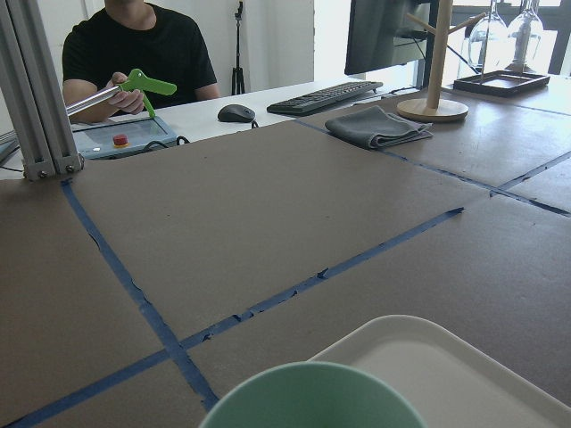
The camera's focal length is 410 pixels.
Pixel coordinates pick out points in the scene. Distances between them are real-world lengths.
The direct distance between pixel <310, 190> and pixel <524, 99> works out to 646mm.
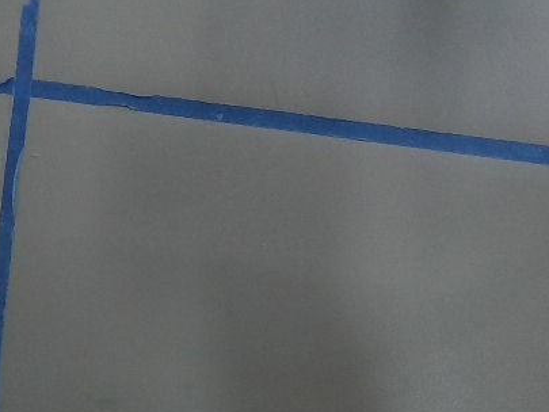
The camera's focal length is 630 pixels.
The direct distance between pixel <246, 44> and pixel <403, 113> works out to 92mm.
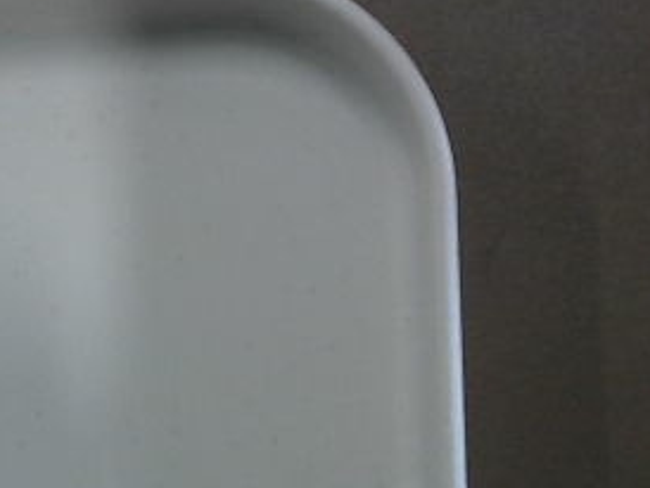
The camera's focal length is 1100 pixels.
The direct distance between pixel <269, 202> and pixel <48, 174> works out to 35mm.
